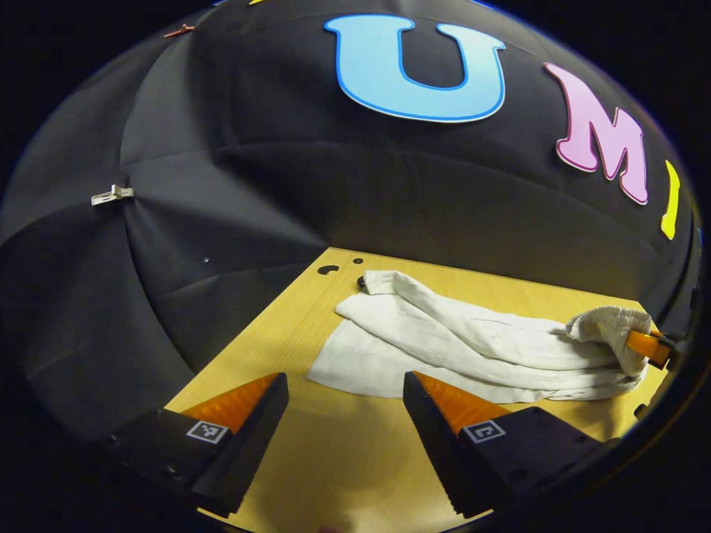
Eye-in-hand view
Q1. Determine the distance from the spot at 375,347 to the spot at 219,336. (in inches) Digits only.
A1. 19

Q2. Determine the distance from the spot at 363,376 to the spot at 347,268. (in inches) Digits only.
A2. 12

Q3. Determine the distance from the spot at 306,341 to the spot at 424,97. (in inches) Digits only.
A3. 18

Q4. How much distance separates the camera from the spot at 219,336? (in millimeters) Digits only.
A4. 548

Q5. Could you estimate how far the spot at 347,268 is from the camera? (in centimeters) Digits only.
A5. 51

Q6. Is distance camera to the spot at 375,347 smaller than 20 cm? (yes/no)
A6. no

